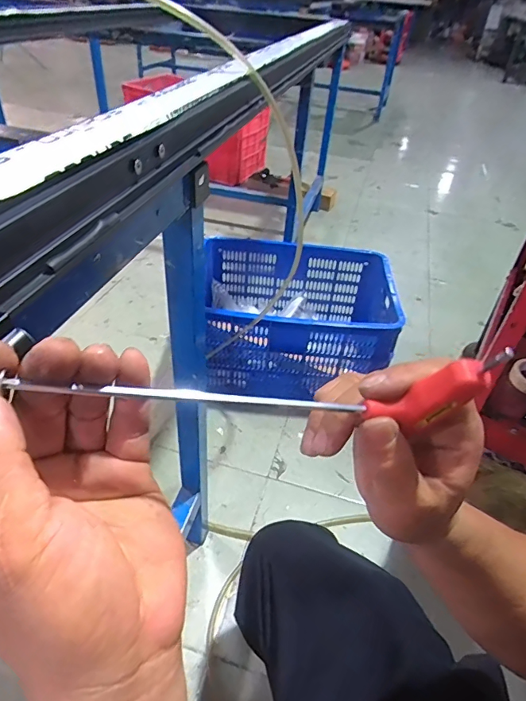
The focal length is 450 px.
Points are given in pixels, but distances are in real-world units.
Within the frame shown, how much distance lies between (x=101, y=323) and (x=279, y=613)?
1240 millimetres

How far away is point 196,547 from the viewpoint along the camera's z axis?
38.24 inches

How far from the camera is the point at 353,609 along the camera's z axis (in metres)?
0.554

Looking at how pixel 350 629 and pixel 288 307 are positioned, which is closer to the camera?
pixel 350 629

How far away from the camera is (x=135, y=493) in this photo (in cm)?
21.5

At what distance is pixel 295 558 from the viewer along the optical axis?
0.647m

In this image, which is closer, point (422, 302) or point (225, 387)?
point (225, 387)

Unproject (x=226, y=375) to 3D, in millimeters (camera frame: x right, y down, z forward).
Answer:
(-104, 72, 1288)

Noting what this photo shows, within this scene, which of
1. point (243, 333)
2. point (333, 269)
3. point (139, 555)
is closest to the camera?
point (139, 555)

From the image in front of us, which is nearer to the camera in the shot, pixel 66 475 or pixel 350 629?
pixel 66 475

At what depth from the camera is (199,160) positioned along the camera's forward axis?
0.469 metres

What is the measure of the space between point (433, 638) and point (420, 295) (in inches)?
58.36

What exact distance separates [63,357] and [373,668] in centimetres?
52.7

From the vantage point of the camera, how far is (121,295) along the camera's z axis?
66.31 inches

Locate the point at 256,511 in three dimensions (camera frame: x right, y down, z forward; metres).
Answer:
(-0.016, 0.372, 1.034)

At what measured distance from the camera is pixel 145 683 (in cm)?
17.7

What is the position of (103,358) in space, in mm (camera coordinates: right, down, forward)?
(-67, 3, 189)

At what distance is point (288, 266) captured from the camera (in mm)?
1500

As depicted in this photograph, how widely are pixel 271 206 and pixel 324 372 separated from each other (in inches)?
52.04

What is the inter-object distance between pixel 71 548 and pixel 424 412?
167mm

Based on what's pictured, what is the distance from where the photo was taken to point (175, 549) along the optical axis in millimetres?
207

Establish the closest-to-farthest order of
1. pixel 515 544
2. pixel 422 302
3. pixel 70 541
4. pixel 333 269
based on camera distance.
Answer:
pixel 70 541, pixel 515 544, pixel 333 269, pixel 422 302

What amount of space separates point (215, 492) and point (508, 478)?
0.647 meters
